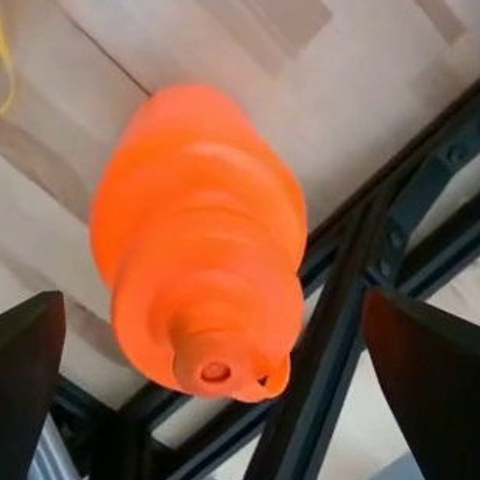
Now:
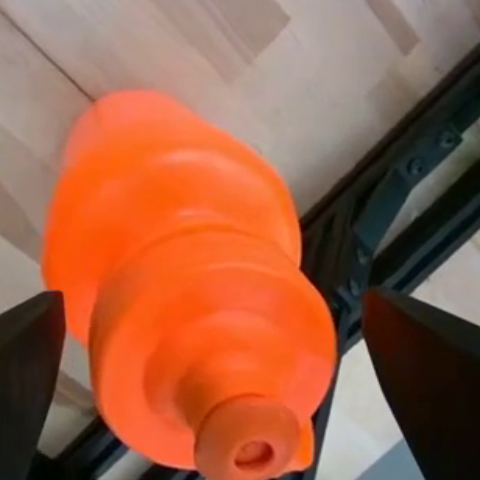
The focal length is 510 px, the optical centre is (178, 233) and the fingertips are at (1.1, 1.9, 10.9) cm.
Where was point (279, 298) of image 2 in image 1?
[253, 261]
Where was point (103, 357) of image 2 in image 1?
[118, 300]
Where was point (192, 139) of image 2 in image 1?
[214, 133]
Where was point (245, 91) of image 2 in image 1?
[288, 84]
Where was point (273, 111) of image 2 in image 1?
[316, 102]
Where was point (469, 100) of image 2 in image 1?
out of view
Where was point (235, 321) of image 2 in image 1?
[214, 276]
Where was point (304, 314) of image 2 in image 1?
[274, 274]
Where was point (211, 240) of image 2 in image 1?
[205, 217]
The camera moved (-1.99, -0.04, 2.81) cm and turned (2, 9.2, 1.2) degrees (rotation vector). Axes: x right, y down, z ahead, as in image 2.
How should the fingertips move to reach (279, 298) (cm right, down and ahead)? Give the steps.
Same point in image 1: (253, 261)
Lens distortion: small
Corrected for the turn = (253, 261) rotated by (-2, -9.2, -1.2) degrees = (171, 278)
Parallax in x = 171 − 279 = -108 px
Pixels from centre = 171 − 178 = -7 px
Depth = (focal length × move right − pixels from centre × move ahead) / parallax = (510 × (-1.99) − (-7) × 2.81) / (-108) = (-1014.9 − (-19.67)) / (-108) = -995.23 / (-108) = 9.2 cm
Right of the camera = (x − centre x) × depth / focal length = (279 − 178) × 9.2 / 510 = 1.8 cm
Down from the camera = (y − centre y) × depth / focal length = (298 − 233) × 9.2 / 510 = 1.2 cm
Offset = (right, down, depth) − fingertips = (1.8, 1.2, 9.2) − (1.1, 1.9, 10.9) = (0.7, -0.7, -1.7) cm
Would closing now pinch that exact spot? maybe
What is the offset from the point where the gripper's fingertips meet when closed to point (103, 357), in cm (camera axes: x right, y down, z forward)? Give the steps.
Same point in image 1: (118, 300)
Lens distortion: small
Corrected for the turn = (118, 300) rotated by (-2, -9.2, -1.2) degrees = (34, 323)
Parallax in x = 34 − 103 = -69 px
Pixels from centre = 34 − 178 = -144 px
Depth = (focal length × move right − pixels from centre × move ahead) / parallax = (510 × (-1.99) − (-144) × 2.81) / (-69) = (-1014.9 − (-404.64)) / (-69) = -610.26 / (-69) = 8.8 cm
Right of the camera = (x − centre x) × depth / focal length = (103 − 178) × 8.8 / 510 = -1.3 cm
Down from the camera = (y − centre y) × depth / focal length = (357 − 233) × 8.8 / 510 = 2.1 cm
Offset = (right, down, depth) − fingertips = (-1.3, 2.1, 8.8) − (1.1, 1.9, 10.9) = (-2.4, 0.2, -2.1) cm
Would closing now pinch that exact spot? maybe
